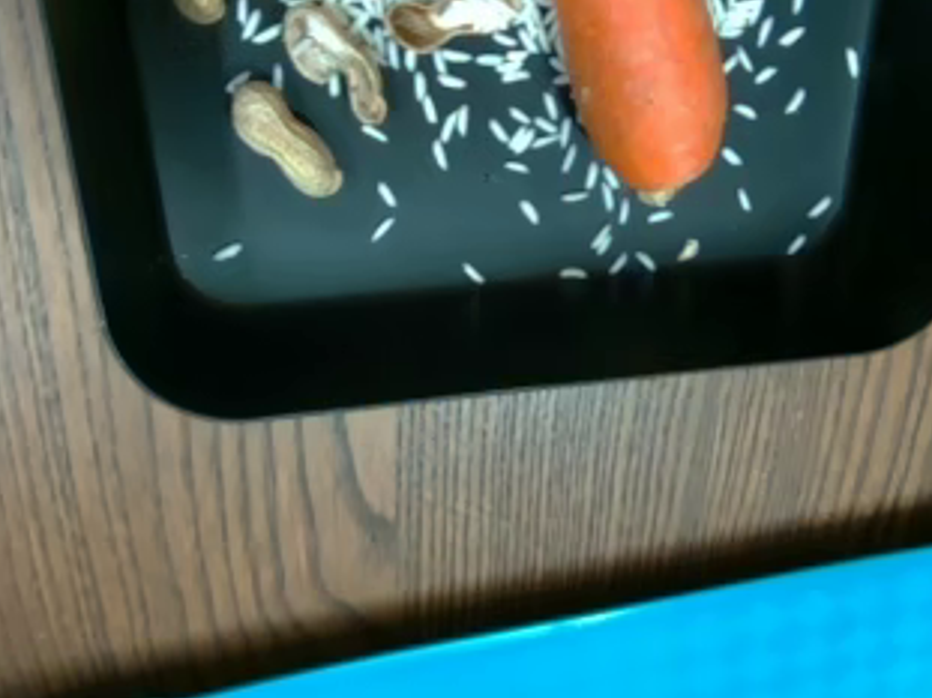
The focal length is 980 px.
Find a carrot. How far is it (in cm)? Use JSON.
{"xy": [630, 1], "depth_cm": 18.6}
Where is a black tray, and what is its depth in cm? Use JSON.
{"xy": [331, 325], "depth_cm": 22.8}
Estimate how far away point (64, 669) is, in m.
0.27
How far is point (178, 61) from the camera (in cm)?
19.9
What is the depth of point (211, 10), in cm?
19.4
